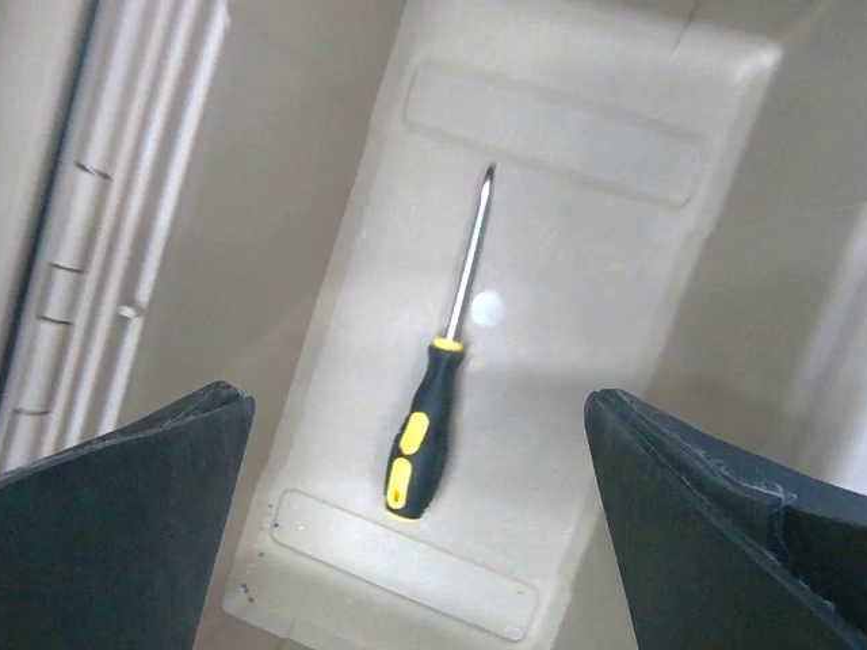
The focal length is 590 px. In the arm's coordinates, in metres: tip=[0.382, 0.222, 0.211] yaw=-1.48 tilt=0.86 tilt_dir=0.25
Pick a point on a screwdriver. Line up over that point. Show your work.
Screwdriver: pixel (416, 461)
Going straight down, the gripper lands at: (478, 348)
Gap right in the image ≈ -0.033 m
Gap up in the image ≈ -0.062 m
Image right, in the arm's axes = (cos(yaw), sin(yaw)) = (cos(-1.48), sin(-1.48)) = (0.091, -0.996)
Image up, in the arm's axes = (-sin(yaw), cos(yaw)) = (0.996, 0.091)
Move = gap right · image right + gap up · image up = -0.033 · (0.091, -0.996) + (-0.062) · (0.996, 0.091) = (-0.065, 0.027) m
Target = tip + move = (0.382, 0.222) + (-0.065, 0.027) = (0.317, 0.249) m
Distance to move = √((-0.065)² + 0.027²) = 0.070 m
Already lined up (within 0.02 m)? 0.070 ≥ 0.02, so no
